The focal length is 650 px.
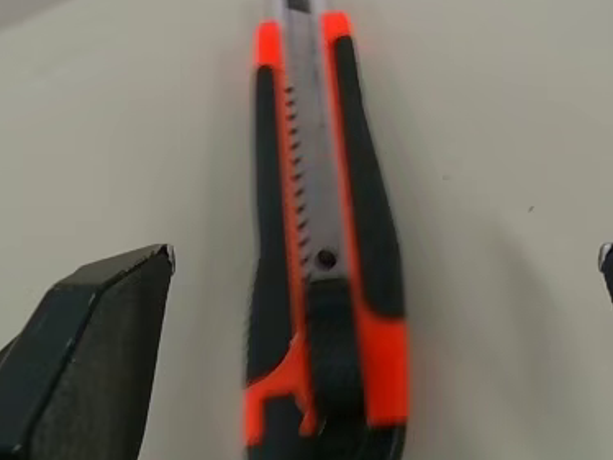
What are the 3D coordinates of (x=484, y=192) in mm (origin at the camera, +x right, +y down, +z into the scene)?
(45, -9, 161)

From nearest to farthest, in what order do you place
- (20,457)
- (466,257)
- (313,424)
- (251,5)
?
(20,457) < (313,424) < (466,257) < (251,5)

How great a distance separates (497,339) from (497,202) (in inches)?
1.38

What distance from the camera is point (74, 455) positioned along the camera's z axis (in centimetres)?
6.7

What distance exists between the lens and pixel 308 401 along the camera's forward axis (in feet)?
0.435

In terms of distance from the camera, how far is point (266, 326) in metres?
0.141

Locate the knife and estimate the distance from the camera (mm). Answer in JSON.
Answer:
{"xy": [322, 315], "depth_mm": 139}

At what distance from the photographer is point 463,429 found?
137mm

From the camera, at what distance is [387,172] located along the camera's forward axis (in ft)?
0.546

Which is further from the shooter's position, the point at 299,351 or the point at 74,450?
the point at 299,351

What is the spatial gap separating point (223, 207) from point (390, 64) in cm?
6.1

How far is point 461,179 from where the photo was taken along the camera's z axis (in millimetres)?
163

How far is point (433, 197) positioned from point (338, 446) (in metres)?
0.066

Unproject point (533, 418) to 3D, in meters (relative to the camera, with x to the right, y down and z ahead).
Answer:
(0.049, 0.040, 0.135)

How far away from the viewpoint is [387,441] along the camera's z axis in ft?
0.430

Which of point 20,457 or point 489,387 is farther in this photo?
point 489,387

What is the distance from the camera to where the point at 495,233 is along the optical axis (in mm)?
156

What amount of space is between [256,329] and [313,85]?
69mm
